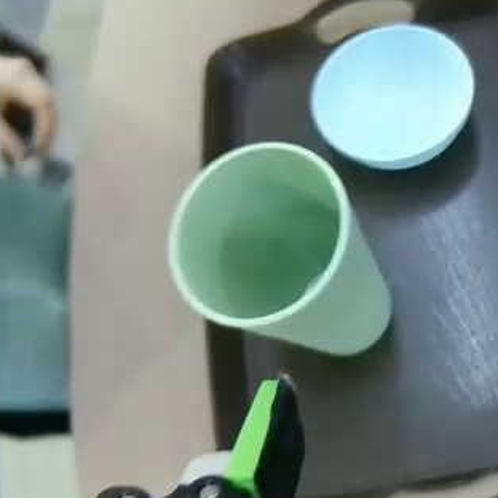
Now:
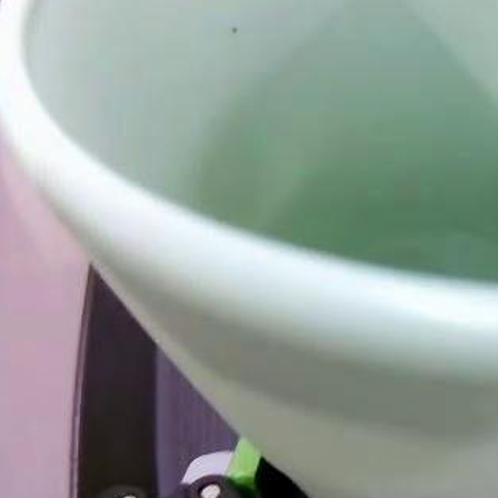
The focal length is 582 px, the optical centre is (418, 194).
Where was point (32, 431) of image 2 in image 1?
[178, 292]
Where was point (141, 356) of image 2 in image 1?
hidden
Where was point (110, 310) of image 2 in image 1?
hidden
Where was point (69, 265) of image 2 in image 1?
hidden
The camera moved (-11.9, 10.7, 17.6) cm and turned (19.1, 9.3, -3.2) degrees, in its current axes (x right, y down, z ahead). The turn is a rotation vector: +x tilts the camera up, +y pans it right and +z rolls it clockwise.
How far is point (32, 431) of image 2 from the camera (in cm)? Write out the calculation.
Match in image 1: (178, 292)
Lens distortion: too large to triangulate
Depth ≈ 16.1 cm
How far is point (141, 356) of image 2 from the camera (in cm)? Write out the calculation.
Match in image 1: hidden, so can't triangulate
Depth ≈ 17.6 cm
